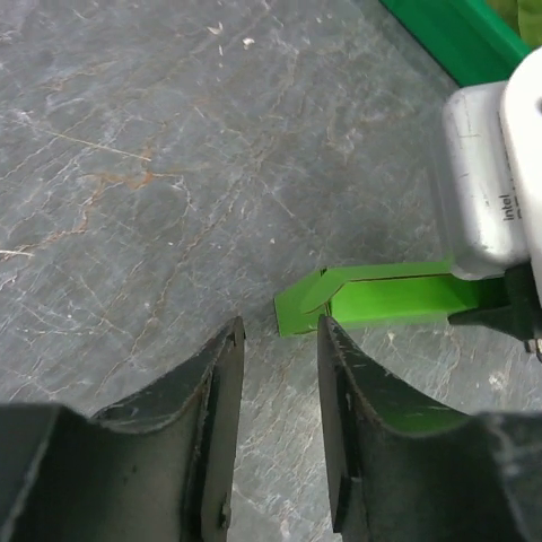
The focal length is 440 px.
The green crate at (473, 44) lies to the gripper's right.
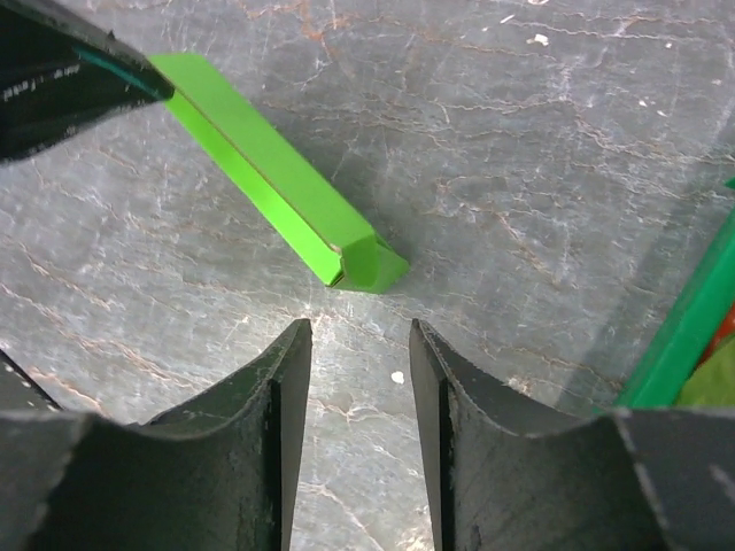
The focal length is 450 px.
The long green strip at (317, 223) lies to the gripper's left.
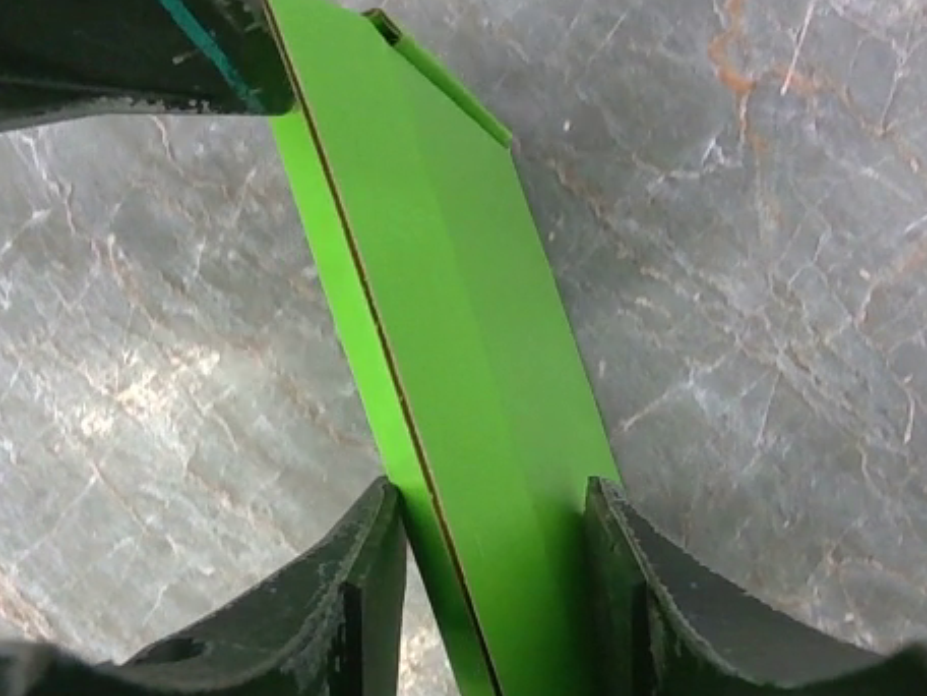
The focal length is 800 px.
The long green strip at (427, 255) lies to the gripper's left.
